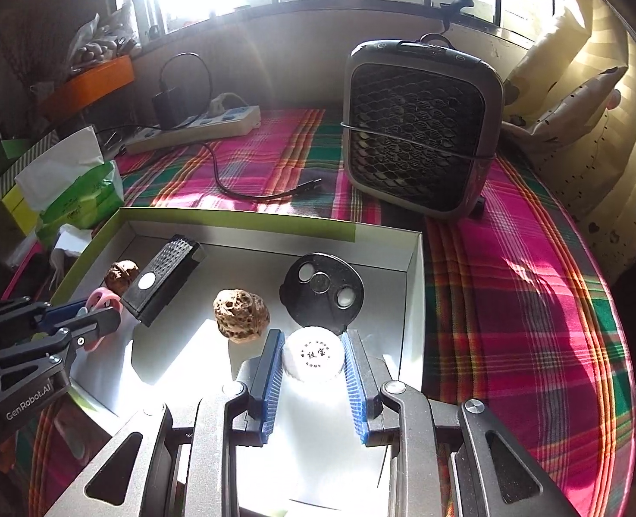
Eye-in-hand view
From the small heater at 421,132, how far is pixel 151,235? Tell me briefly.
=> About 22.7 cm, straight-line.
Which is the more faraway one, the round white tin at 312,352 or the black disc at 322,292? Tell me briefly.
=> The black disc, I'd say.
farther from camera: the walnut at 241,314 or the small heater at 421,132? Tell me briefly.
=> The small heater, it's more distant.
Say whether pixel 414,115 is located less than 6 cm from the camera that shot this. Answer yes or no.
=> No.
